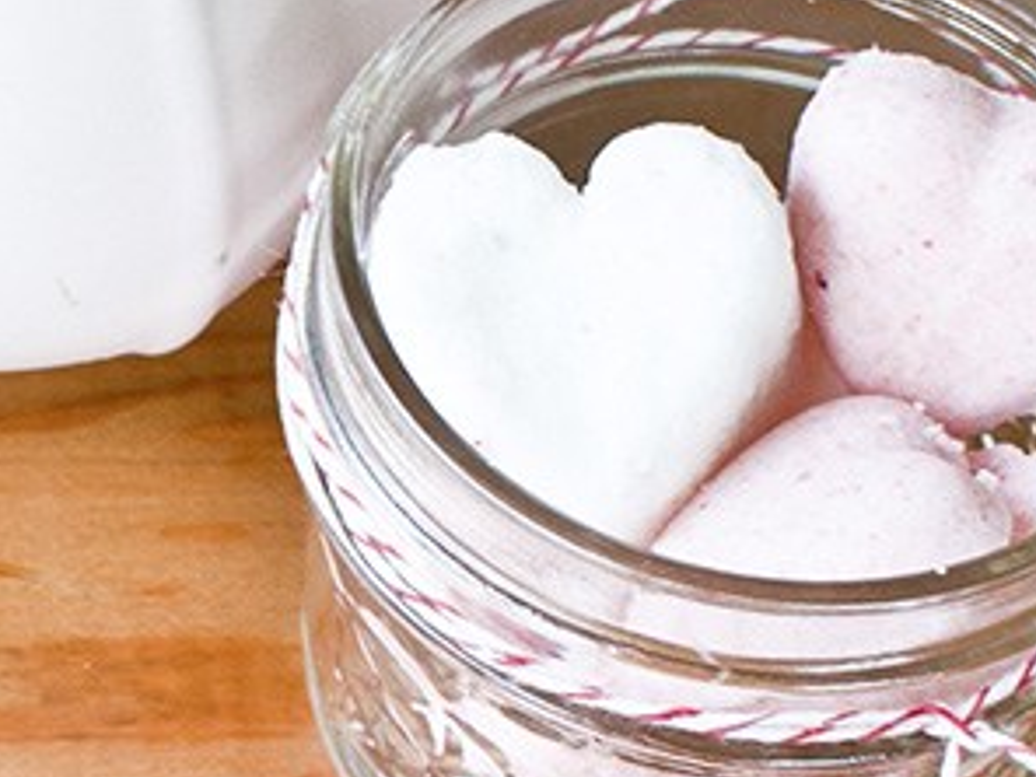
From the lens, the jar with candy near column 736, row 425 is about 0.569 meters away.
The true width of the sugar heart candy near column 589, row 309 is 0.034 meters.
